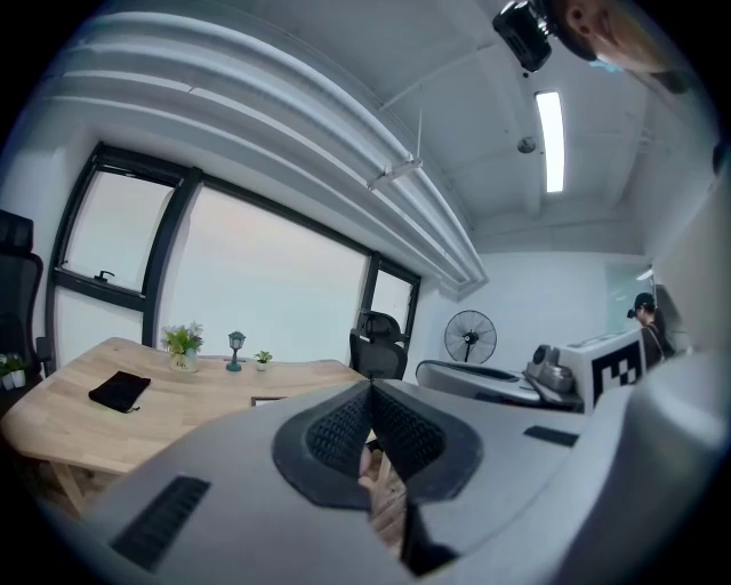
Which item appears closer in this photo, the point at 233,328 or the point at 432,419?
the point at 432,419

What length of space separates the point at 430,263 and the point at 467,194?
1.431 m

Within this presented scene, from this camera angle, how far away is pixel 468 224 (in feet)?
8.856

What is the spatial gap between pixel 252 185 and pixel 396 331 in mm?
1295

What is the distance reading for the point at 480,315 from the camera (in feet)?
6.671

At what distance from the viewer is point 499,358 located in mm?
2023

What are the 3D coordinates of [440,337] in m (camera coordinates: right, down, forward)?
(1.056, 0.654, 2.359)

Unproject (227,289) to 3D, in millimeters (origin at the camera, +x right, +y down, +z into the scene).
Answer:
(-949, -24, 968)

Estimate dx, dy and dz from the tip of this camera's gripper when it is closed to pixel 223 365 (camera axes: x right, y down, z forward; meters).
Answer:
(-0.699, 0.290, 0.527)

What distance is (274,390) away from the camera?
59.4 cm

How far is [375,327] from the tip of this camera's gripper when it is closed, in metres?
0.851

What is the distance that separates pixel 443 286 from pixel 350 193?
179.5 cm

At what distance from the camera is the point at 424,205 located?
3.885 ft

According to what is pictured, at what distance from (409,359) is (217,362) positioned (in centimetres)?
210.1

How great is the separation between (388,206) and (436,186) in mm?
1143

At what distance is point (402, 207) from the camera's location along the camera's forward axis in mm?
1233

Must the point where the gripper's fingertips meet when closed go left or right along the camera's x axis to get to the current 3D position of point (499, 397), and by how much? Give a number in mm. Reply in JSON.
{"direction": "right", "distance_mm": 82}

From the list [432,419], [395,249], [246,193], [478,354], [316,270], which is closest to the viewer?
[432,419]

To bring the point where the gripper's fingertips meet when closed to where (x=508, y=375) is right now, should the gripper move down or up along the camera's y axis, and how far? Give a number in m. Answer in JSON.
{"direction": "down", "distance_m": 0.027}

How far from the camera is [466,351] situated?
2.075 m

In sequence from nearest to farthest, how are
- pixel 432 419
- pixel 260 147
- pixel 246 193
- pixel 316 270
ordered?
pixel 432 419, pixel 260 147, pixel 246 193, pixel 316 270

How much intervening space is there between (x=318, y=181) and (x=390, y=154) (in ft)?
1.694

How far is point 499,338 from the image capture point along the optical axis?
2098 millimetres

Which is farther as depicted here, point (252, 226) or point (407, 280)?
point (407, 280)

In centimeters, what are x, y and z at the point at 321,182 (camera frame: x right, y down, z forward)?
(-32.1, -76.3, 103.4)

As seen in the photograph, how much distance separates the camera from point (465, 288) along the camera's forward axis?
267.7cm

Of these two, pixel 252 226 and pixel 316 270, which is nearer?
pixel 252 226
